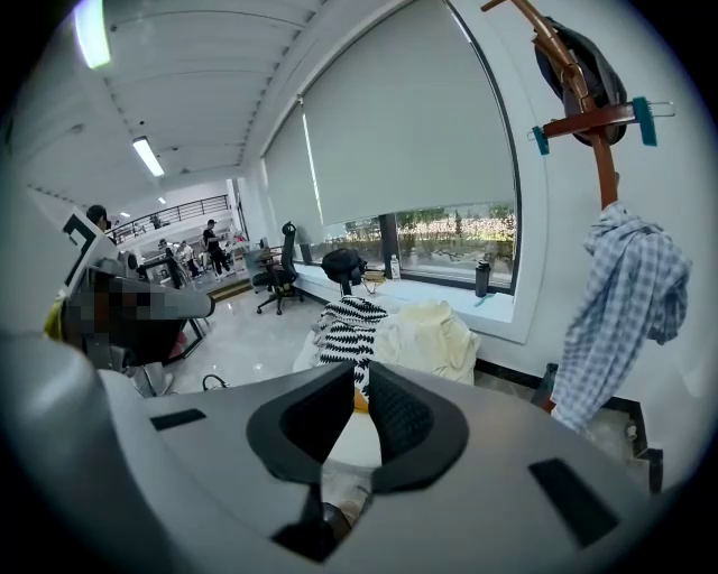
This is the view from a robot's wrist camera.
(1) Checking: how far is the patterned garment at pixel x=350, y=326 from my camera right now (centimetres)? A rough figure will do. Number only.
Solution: 84
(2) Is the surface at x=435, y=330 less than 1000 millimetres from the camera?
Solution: Yes
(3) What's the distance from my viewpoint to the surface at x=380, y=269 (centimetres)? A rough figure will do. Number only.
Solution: 156
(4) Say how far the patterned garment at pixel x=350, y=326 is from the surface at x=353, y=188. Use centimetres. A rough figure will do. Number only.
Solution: 112
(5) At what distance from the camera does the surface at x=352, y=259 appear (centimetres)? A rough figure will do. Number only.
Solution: 150
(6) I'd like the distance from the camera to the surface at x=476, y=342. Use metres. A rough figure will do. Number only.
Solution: 0.58
